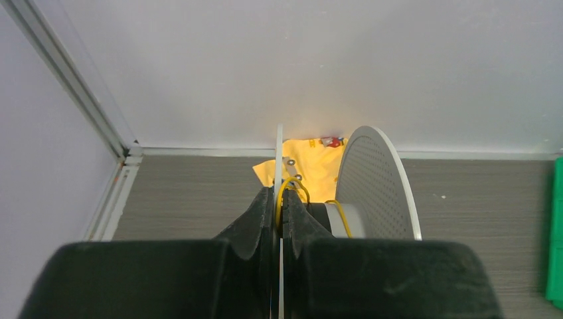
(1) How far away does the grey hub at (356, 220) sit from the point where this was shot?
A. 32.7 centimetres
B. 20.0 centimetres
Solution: B
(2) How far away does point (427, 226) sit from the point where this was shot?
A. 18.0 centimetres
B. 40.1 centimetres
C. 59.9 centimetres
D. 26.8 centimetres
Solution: C
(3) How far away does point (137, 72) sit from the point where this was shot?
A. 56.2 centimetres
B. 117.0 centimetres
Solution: A
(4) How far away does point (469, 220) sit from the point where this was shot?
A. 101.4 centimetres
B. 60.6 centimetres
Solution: B
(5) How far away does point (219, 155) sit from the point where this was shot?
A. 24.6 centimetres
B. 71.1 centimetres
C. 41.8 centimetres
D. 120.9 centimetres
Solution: B
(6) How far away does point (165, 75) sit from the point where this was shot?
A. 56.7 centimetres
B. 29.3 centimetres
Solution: A
